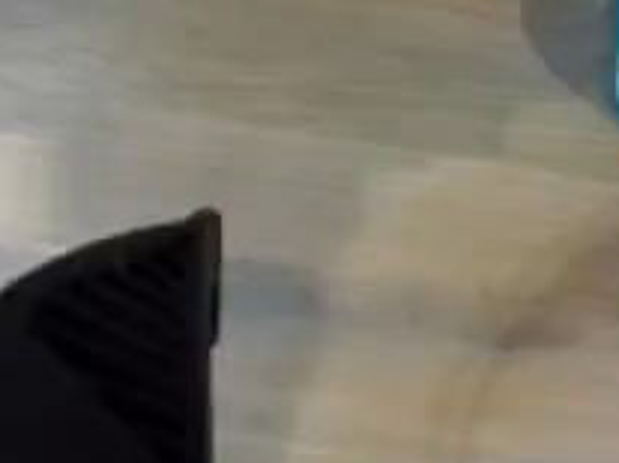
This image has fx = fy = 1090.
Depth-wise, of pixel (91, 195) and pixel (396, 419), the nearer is pixel (91, 195).
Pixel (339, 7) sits thirty-two centimetres from the camera.
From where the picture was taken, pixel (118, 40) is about thirty-one centimetres away.
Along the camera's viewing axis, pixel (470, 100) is thirty-four centimetres out.
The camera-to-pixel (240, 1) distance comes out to thirty-one centimetres.
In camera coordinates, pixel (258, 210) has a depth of thirty-four centimetres.
